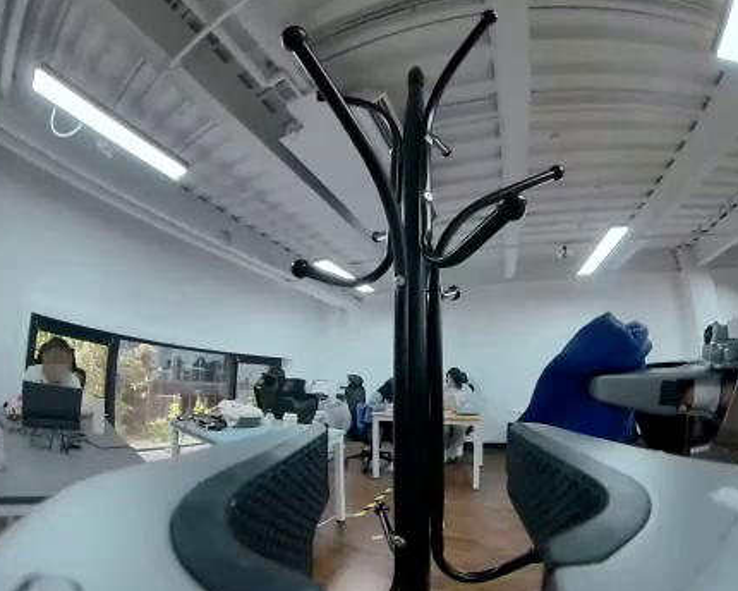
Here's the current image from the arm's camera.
Compared to the pole at pixel <412, 385>, how much farther from the lens is the spot at pixel <587, 280>? No need to be exact.
=> 2.8 metres
The pole at pixel <412, 385> and the spot at pixel <522, 258>: distance? No need to be exact.
=> 4.2 metres
i need the depth for the spot at pixel <539, 112>
No need to be exact.
=> 1.4 metres
Is the distance from the camera to the spot at pixel <522, 258> smaller than the distance from the camera to the spot at pixel <472, 110>? Yes or no?
=> no
distance camera the spot at pixel <375, 363>
No need to be exact.
=> 4.2 metres
Judging from the image, how far is the spot at pixel <472, 110> from the spot at pixel <375, 363>? No need to be exact.
=> 3.7 metres
